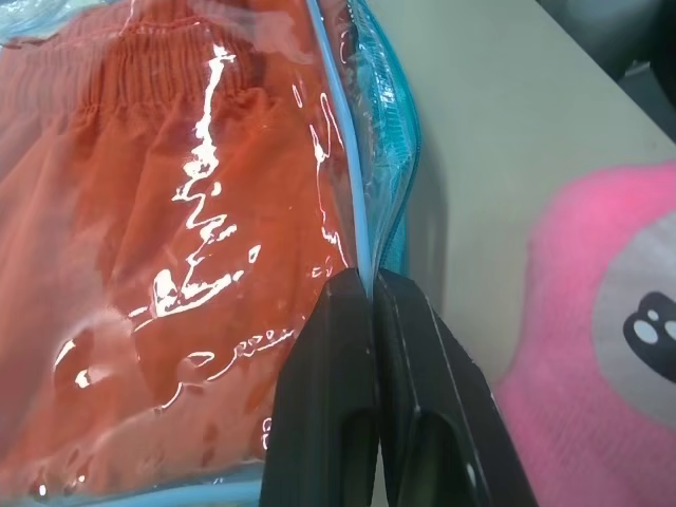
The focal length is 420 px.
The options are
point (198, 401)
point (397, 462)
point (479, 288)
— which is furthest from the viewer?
point (479, 288)

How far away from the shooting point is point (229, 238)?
117 mm

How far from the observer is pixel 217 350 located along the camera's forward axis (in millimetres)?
105

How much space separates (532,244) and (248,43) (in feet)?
0.40

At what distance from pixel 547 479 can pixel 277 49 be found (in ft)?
0.52

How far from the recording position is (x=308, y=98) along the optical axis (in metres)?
0.14

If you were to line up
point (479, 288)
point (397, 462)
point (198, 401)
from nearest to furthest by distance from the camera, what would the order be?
point (397, 462) → point (198, 401) → point (479, 288)

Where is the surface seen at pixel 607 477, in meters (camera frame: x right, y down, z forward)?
(0.074, 0.061, 0.113)

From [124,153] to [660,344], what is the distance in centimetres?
17.7

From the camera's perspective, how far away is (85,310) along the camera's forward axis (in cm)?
11.8

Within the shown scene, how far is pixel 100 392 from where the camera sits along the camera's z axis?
10.7cm

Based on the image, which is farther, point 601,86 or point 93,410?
point 601,86

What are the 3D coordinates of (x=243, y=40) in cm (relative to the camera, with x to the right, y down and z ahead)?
(-3.3, -7.5, 14.4)

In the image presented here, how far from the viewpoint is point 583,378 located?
0.12m

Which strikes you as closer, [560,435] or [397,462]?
[397,462]

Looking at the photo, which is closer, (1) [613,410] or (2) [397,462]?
(2) [397,462]

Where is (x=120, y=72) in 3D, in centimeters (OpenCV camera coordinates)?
(-7.6, -6.5, 14.5)

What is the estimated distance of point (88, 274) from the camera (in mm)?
122

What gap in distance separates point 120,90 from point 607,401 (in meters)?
0.18

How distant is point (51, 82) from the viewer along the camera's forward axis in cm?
14.8

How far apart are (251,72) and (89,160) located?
2.46 inches

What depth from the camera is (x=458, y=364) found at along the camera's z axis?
65 millimetres

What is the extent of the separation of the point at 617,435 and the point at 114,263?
0.15 m
